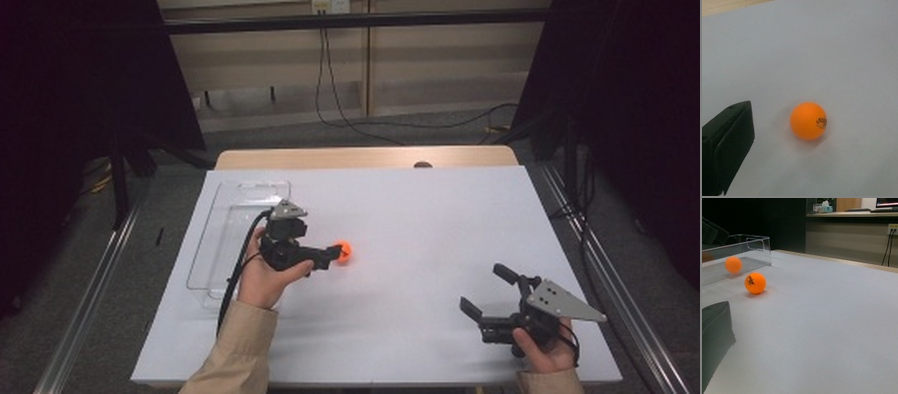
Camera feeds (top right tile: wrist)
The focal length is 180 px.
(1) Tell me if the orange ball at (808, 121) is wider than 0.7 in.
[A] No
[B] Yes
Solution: [B]
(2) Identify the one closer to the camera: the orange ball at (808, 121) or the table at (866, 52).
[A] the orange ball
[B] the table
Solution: [A]
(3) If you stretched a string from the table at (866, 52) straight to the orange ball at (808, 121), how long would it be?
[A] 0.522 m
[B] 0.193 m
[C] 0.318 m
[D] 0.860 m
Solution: [B]
